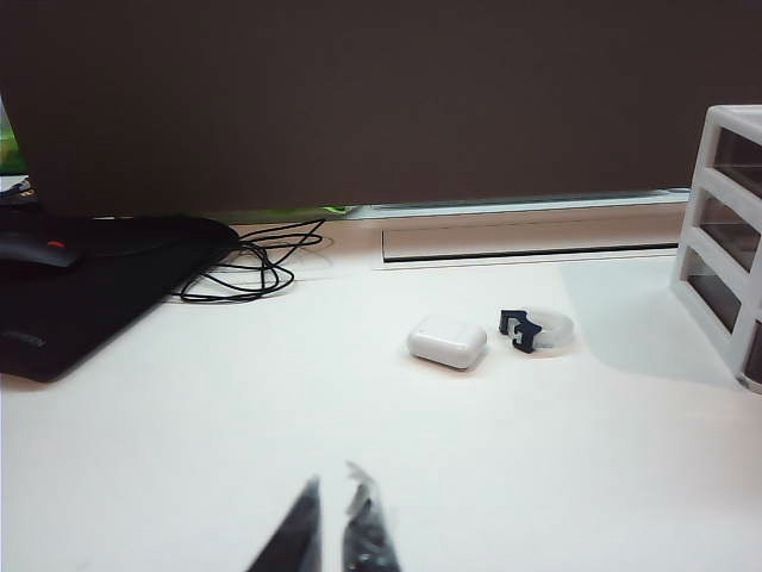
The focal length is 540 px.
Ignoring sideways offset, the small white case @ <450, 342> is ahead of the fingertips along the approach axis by 262 millimetres.
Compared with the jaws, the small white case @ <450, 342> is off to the right.
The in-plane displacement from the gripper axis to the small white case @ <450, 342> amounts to 50 millimetres right and 147 millimetres down.
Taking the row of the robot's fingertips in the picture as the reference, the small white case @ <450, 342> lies above it.
